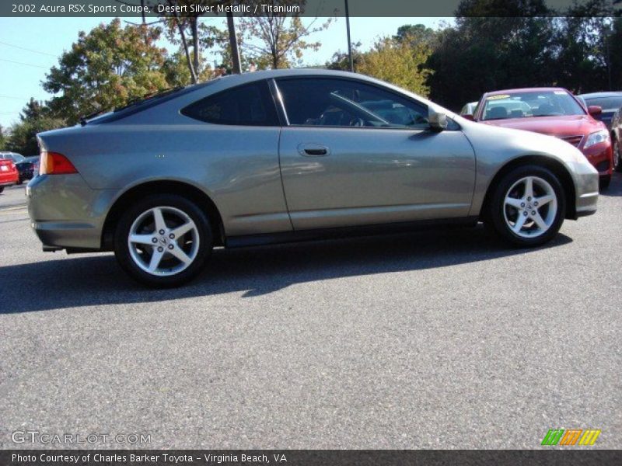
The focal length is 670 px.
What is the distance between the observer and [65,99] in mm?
41938

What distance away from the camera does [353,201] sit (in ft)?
17.9

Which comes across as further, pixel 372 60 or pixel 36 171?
pixel 372 60

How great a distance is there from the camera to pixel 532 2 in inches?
2288

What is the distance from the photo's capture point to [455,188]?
5.66m

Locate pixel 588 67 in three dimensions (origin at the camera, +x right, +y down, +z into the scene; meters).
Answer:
(20.34, -12.09, 49.31)

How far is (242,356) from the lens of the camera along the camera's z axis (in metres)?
3.63

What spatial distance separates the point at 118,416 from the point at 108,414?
0.20ft

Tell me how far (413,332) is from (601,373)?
1.05 m

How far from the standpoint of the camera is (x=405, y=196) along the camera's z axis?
557 centimetres

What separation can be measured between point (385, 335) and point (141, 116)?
107 inches

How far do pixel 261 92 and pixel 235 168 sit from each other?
718mm

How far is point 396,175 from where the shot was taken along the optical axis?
5.51 meters

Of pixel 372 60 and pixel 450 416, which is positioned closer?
pixel 450 416

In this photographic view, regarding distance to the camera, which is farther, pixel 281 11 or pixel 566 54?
pixel 566 54

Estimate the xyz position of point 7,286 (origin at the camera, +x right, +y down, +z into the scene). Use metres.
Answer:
(-2.51, 0.45, 5.58)

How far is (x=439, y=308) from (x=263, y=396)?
160 cm

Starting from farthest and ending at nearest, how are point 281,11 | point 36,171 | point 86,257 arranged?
point 281,11, point 86,257, point 36,171

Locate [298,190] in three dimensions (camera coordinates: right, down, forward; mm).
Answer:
(-95, -336, 5340)

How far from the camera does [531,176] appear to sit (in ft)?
19.1

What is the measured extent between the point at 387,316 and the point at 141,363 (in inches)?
59.8

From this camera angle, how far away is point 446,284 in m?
4.88

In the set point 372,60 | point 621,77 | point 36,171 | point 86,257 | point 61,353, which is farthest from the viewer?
point 621,77
